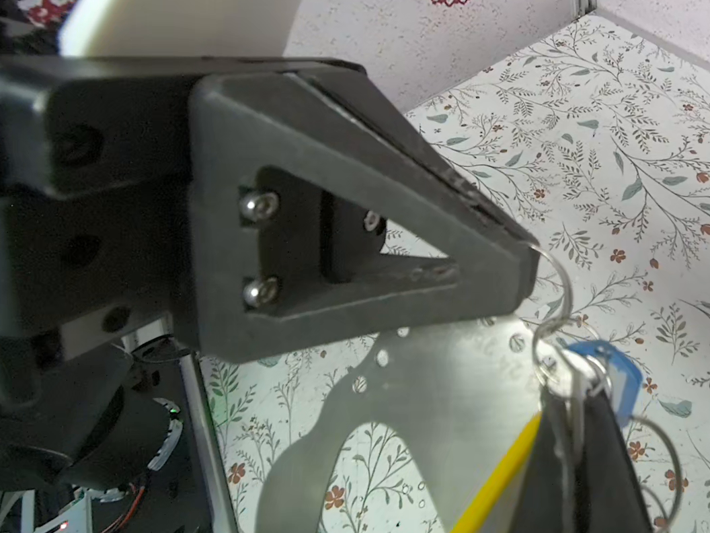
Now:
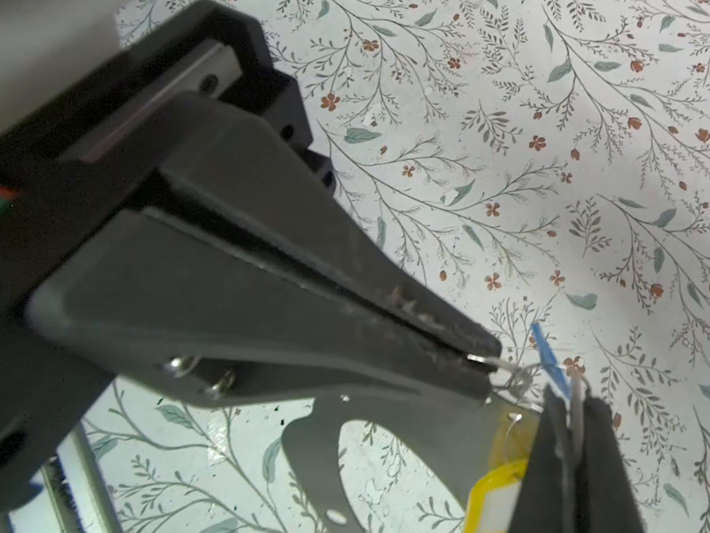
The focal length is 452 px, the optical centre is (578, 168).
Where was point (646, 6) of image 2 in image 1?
[704, 124]
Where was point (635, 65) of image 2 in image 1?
[701, 177]
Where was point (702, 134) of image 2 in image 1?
out of view
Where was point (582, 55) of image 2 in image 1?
[651, 173]
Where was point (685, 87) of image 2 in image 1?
out of view
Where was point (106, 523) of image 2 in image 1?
out of view
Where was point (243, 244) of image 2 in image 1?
moved
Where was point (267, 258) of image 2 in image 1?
moved
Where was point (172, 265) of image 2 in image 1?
moved
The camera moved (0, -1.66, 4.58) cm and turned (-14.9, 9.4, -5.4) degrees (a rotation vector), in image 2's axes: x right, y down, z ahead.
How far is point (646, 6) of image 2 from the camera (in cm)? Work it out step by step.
Match in image 1: (704, 124)
Lens distortion: small, but non-square pixels can throw off triangulation
Depth by eye ≈ 56.0 cm
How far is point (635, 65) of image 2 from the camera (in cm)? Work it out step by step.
Match in image 1: (701, 177)
Lens distortion: small
With the camera's turn undone = (701, 177) rotated by (14.9, -9.4, 5.4) degrees = (630, 67)
Parallax in x = 630 − 635 = -5 px, too small to triangulate
Depth by eye ≈ 51.3 cm
